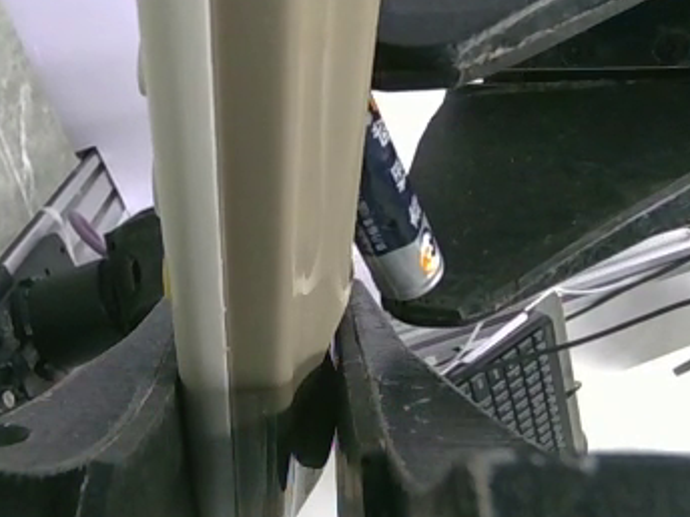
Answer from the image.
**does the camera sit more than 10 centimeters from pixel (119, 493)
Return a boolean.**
false

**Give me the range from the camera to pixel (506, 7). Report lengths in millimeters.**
It's 91 millimeters away.

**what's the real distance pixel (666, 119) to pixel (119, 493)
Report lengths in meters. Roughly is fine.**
roughly 0.11 meters

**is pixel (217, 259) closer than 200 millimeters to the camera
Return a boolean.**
true

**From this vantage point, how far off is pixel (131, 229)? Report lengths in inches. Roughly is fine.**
Maybe 19 inches.

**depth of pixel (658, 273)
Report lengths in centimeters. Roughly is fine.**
Estimated at 82 centimeters.

